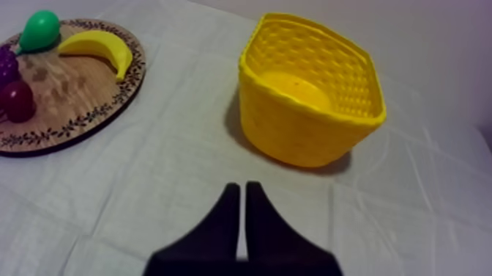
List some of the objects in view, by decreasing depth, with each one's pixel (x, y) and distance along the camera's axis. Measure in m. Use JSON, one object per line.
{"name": "yellow basket", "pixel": [309, 94], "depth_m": 0.461}
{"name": "yellow toy banana", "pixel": [103, 44], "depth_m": 0.346}
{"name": "green toy pear", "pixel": [42, 29], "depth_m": 0.327}
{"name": "round wooden board", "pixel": [75, 97], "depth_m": 0.313}
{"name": "red toy fruit", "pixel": [17, 98], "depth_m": 0.244}

